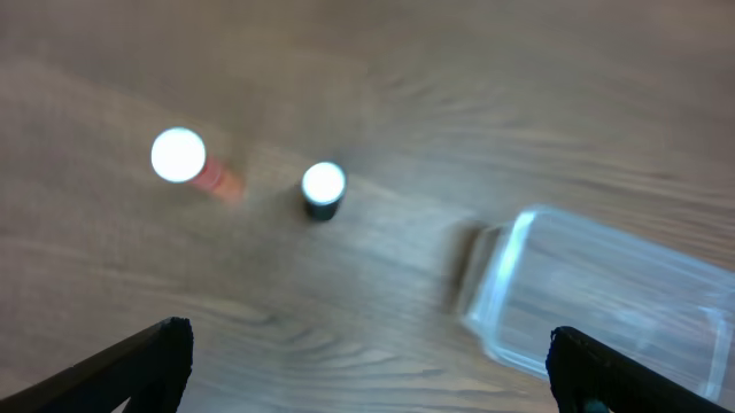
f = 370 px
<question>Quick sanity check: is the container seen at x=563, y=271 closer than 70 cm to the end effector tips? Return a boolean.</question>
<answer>True</answer>
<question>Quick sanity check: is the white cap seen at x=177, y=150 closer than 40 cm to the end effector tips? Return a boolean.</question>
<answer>True</answer>
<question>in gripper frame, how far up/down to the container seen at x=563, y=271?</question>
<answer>16.8 cm down</answer>
